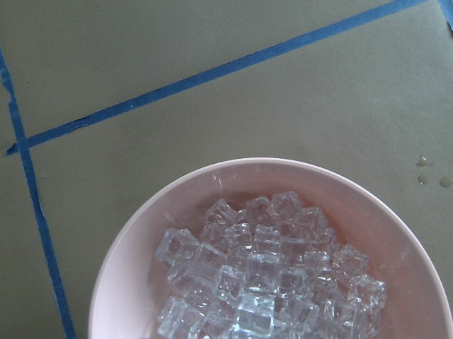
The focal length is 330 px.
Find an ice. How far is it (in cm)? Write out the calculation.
Position in the image: (178, 245)
Endpoints: (168, 264), (186, 229)
Size in pixels = sqrt((186 - 168)^2 + (264 - 229)^2) = 39 px
Real size ≈ 2.9 cm
Distance = focal length * real size / size in pixels = 330 * 2.9 / 39 = 24.5 cm
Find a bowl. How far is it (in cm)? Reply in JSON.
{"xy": [131, 293], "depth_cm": 22.6}
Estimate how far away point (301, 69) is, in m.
0.292
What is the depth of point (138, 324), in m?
0.233
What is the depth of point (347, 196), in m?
0.192
